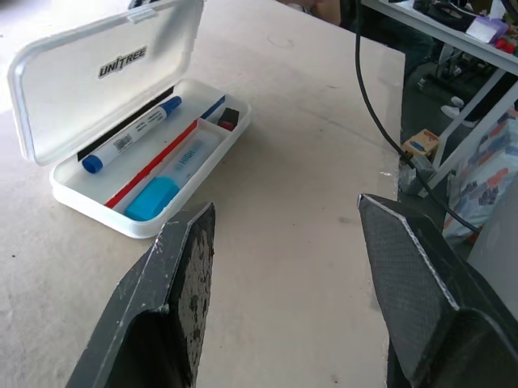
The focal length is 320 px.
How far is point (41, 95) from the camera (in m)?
0.170
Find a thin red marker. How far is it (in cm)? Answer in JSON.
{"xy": [154, 164], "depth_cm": 25.7}
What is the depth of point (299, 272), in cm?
22.7
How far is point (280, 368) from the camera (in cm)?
18.0
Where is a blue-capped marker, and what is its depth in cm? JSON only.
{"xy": [129, 137], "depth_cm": 26.1}
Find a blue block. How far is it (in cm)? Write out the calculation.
Position in the image: (152, 198)
Opposite edges: (142, 191), (162, 209)
Size in pixels = sqrt((162 - 142)^2 + (209 - 191)^2) = 27 px
True size: about 2.0 cm
Depth = focal length * true size / size in pixels = 320 * 2.0 / 27 = 23.7 cm
